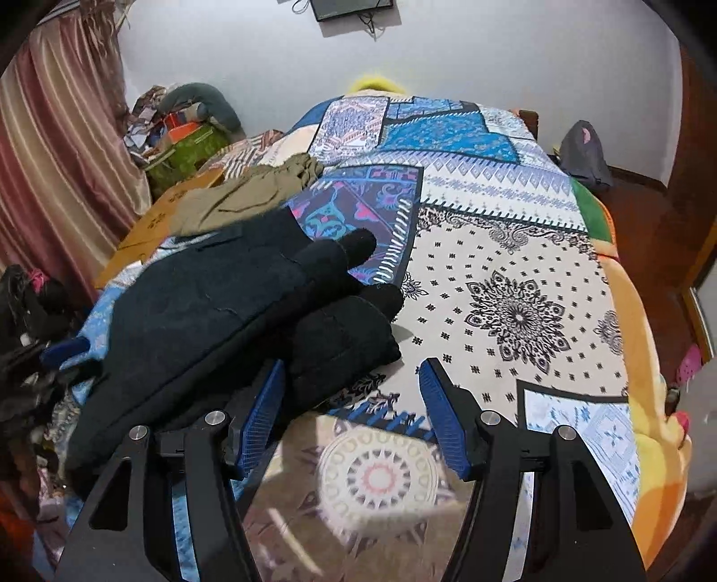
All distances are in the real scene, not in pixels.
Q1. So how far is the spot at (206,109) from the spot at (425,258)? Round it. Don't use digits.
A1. One hundred seventy-nine centimetres

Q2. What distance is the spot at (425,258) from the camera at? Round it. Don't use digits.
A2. Twenty-six centimetres

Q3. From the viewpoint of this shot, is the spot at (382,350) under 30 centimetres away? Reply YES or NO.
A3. YES

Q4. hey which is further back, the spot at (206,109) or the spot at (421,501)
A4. The spot at (206,109)

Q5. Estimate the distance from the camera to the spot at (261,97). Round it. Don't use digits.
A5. One hundred thirty-one centimetres

